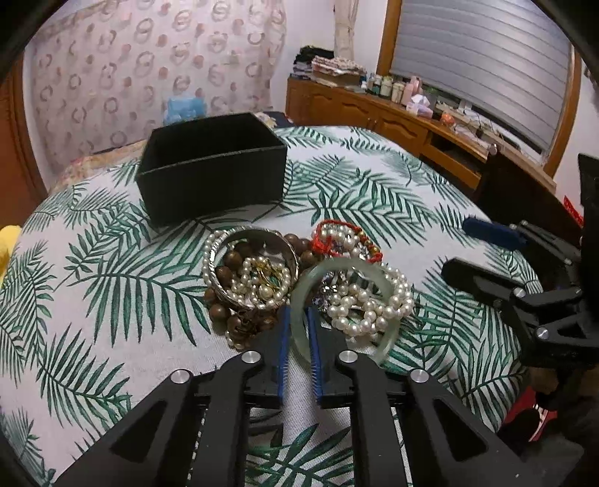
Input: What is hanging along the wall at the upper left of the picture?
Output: A patterned curtain
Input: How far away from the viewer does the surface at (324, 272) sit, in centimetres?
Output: 13.4 cm
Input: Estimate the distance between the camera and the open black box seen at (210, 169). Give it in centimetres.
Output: 16.1 cm
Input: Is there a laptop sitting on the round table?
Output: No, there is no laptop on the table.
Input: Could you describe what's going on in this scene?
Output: Black gripper jaws reach toward a pile of beaded jewelry and bangles on a table covered with a green leaf-print cloth. An open black box sits behind the pile. In the background, a wooden cabinet cluttered with small items stands near a window with closed blinds.
